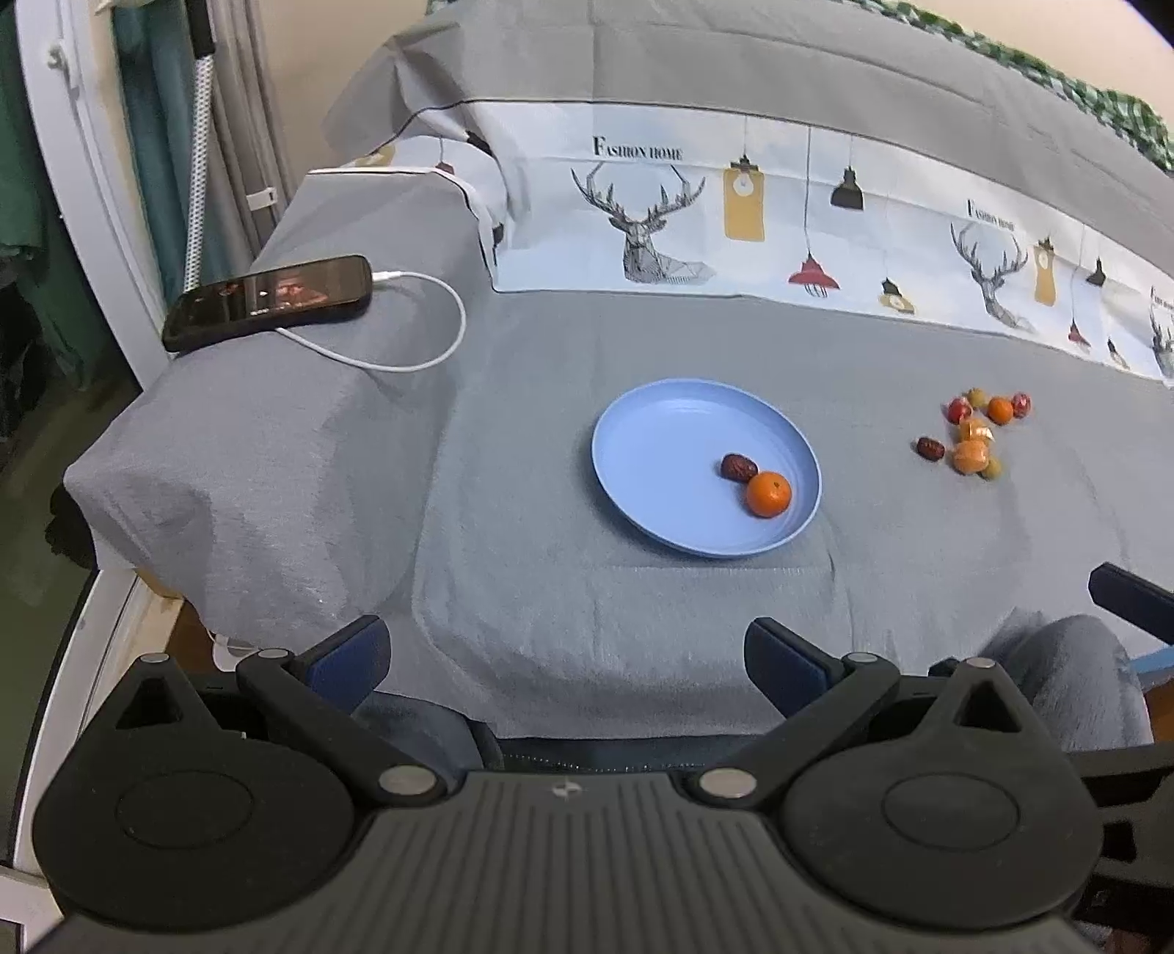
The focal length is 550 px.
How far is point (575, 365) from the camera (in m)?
0.56
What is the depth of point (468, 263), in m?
0.55
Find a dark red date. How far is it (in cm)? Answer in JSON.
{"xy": [738, 467], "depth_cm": 44.7}
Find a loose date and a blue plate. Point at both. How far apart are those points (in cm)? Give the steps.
Loose date: pixel (930, 448), depth ≈ 47.5 cm
Blue plate: pixel (661, 441), depth ≈ 48.2 cm
Gap across the image ≈ 29.1 cm
Depth gap = 48.2 - 47.5 = 0.7 cm
Distance = √(gap across the image² + depth gap²) = √(29.1² + 0.7²) = 29.1 cm
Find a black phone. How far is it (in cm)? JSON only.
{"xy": [268, 299], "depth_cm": 33.6}
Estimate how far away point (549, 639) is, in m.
0.38
